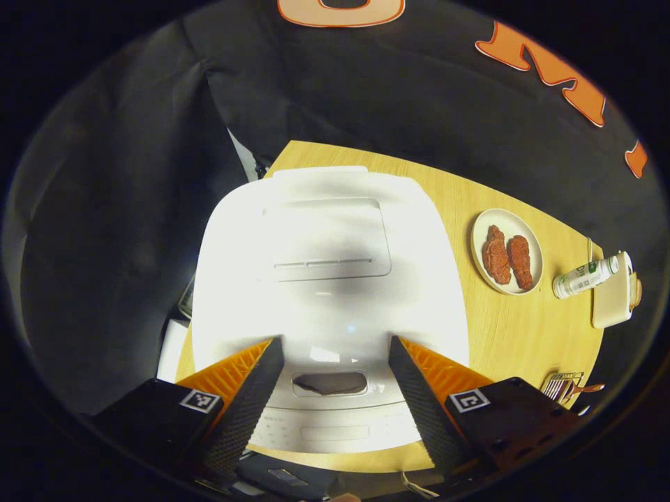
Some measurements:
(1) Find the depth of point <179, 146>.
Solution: 18.5 inches
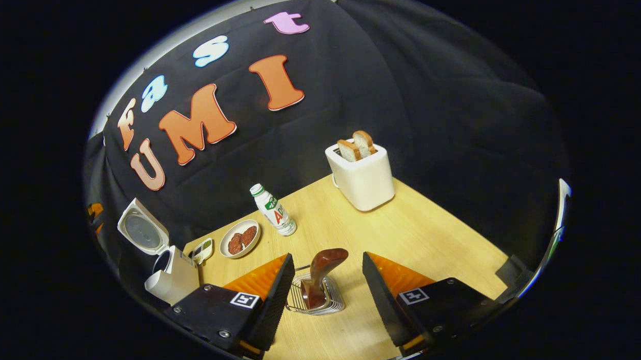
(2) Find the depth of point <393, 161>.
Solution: 32.6 inches
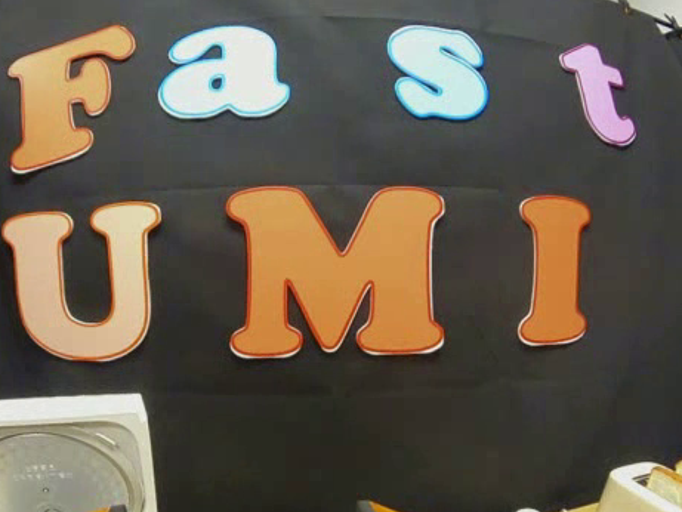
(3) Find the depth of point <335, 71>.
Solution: 31.1 inches
